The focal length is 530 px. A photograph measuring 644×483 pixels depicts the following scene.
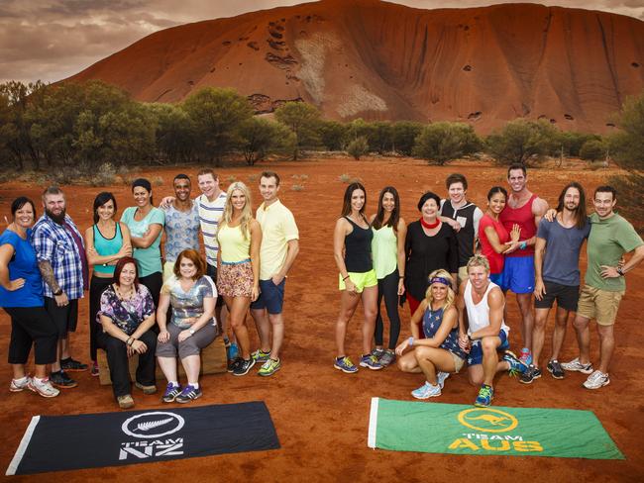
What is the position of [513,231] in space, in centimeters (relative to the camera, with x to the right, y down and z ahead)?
(205, -11, 571)

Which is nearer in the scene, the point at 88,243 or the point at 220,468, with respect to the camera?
the point at 220,468

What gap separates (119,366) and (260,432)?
1.55m

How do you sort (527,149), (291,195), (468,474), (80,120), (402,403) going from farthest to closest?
(527,149) → (80,120) → (291,195) → (402,403) → (468,474)

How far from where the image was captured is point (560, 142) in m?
50.2

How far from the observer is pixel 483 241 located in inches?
228

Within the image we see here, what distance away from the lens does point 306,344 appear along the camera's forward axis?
22.4 feet

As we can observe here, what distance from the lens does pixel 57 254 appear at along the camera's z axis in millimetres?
5234

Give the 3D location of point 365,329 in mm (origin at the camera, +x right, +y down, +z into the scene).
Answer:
(476, 969, 5895)

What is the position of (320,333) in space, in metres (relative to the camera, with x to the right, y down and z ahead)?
(-0.02, 1.25, 7.28)

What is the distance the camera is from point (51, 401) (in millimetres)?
5191

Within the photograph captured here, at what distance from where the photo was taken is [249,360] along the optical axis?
5.91 m

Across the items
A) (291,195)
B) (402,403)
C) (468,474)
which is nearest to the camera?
(468,474)

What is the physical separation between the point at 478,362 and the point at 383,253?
148cm

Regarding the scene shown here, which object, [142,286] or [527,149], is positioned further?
[527,149]

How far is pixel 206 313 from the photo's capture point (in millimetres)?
5398

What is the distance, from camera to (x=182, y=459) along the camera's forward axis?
165 inches

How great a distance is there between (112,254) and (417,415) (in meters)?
3.36

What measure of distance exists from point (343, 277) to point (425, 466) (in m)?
2.11

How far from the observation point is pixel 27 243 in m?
5.07

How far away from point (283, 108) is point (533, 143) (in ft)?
82.9

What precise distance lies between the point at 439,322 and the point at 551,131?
45.4m

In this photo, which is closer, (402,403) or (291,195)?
(402,403)
